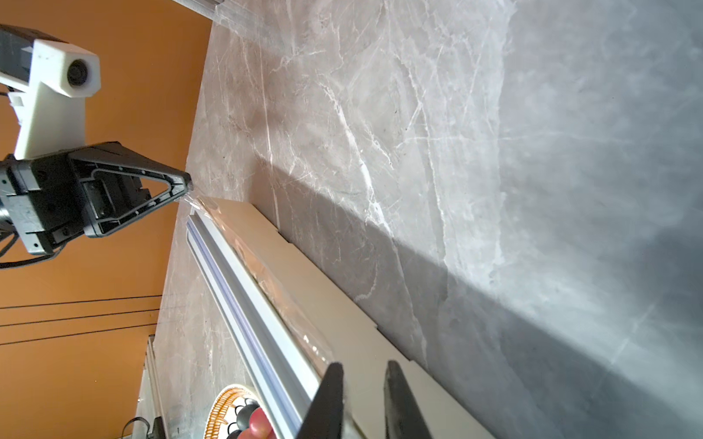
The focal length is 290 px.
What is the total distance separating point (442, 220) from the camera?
0.534ft

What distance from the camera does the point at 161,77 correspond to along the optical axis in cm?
58.8

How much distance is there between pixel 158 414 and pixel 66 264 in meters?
0.333

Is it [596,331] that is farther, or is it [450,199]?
[450,199]

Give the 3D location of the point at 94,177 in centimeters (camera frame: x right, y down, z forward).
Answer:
(-20.2, -3.1, 23.7)

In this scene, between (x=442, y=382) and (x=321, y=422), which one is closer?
(x=321, y=422)

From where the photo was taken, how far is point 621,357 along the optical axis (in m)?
0.104

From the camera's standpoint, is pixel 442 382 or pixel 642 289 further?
pixel 442 382

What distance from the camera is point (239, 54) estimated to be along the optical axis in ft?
1.433

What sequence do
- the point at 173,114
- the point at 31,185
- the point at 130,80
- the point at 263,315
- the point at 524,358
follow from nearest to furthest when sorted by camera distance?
the point at 524,358 < the point at 263,315 < the point at 31,185 < the point at 130,80 < the point at 173,114

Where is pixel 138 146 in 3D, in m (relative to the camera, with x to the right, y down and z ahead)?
(-0.432, -0.139, 0.605)

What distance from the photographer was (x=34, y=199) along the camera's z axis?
217mm

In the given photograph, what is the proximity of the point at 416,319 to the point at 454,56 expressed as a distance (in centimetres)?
14.5

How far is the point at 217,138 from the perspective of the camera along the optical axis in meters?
0.475

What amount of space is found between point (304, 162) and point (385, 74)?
0.354 ft

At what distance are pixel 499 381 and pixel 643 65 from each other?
135mm

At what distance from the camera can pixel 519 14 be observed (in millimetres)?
139

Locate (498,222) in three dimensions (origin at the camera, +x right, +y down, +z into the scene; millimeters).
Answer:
(72, 1, 140)

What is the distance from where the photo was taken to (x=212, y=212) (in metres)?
0.281

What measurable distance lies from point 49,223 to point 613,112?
34.9cm

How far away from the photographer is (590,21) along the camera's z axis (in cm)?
11.7

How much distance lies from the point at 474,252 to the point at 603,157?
6.5 centimetres

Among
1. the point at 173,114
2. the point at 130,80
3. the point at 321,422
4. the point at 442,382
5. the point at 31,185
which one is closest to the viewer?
the point at 321,422
